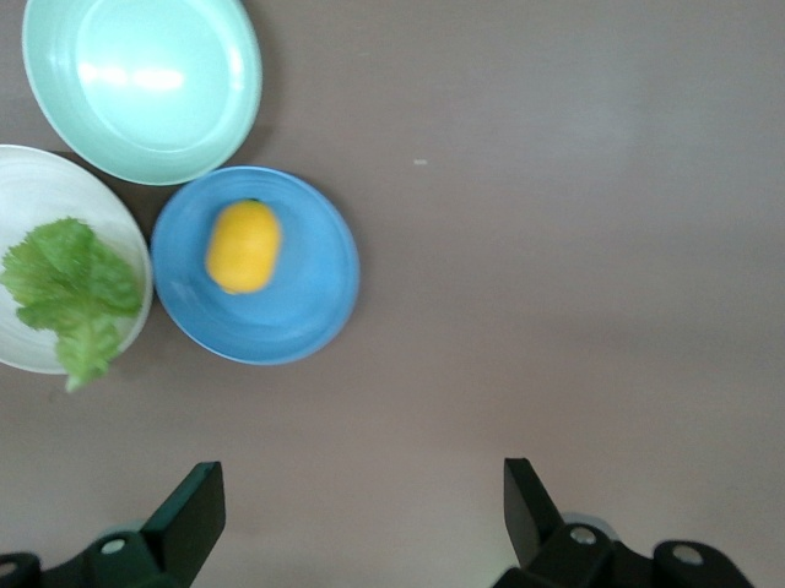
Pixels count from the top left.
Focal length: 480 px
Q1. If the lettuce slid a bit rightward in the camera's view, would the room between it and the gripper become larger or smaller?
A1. smaller

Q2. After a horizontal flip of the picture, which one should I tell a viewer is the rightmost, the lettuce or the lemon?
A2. the lettuce

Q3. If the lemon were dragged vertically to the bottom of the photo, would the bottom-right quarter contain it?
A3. no

